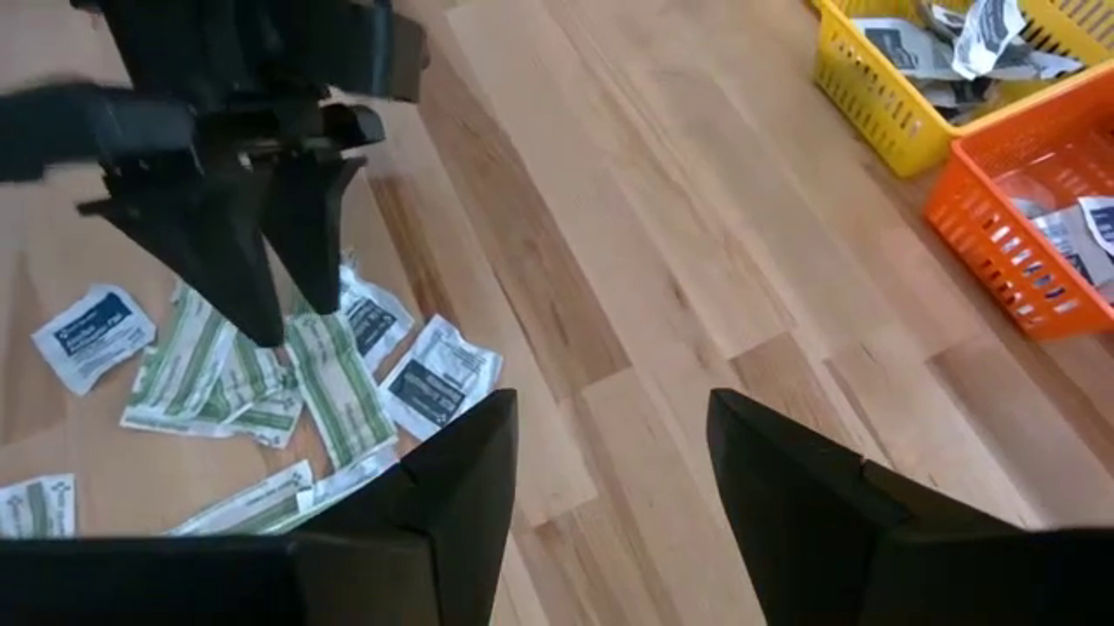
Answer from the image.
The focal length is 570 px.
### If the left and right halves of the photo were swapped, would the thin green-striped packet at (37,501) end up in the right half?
yes

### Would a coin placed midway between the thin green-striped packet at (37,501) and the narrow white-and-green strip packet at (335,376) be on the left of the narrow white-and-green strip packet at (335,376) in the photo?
yes

